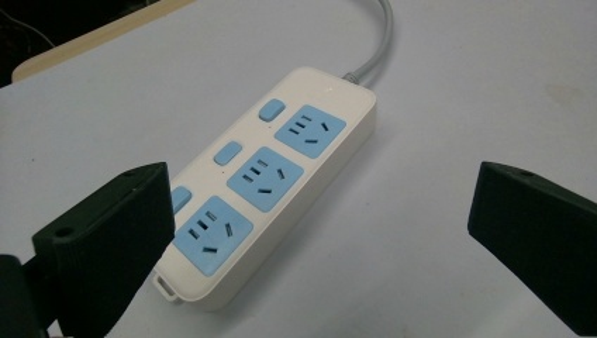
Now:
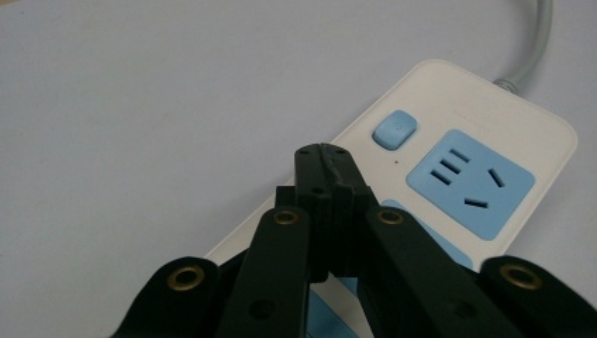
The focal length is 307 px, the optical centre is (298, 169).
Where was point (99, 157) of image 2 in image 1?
[102, 159]
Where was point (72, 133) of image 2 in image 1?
[84, 147]
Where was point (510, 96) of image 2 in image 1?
[342, 82]
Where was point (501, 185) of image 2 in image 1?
[327, 130]
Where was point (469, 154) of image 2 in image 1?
[312, 116]
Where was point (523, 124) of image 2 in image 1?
[346, 96]
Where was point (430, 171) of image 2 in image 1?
[288, 129]
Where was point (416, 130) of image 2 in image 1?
[283, 108]
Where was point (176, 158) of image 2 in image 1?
[151, 152]
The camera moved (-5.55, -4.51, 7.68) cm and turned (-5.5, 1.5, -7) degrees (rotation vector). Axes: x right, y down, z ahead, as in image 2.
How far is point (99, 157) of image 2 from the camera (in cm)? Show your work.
In image 1: (102, 159)
Lens distortion: small
Corrected for the turn = (102, 159) rotated by (5.5, -1.5, 7) degrees = (93, 104)
Disparity in y = 104 - 157 = -53 px
Pixels from centre = 104 - 169 = -65 px
Depth = (focal length * move down - pixels from centre * move ahead) / disparity = (307 * (-4.51) - (-65) * 7.68) / (-53) = (-1384.57 - (-499.2)) / (-53) = -885.37 / (-53) = 16.7 cm
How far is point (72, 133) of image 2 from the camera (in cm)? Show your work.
In image 1: (84, 147)
Lens distortion: small
Corrected for the turn = (84, 147) rotated by (5.5, -1.5, 7) degrees = (75, 89)
Disparity in y = 89 - 133 = -44 px
Pixels from centre = 89 - 169 = -80 px
Depth = (focal length * move down - pixels from centre * move ahead) / disparity = (307 * (-4.51) - (-80) * 7.68) / (-44) = (-1384.57 - (-614.4)) / (-44) = -770.17 / (-44) = 17.5 cm
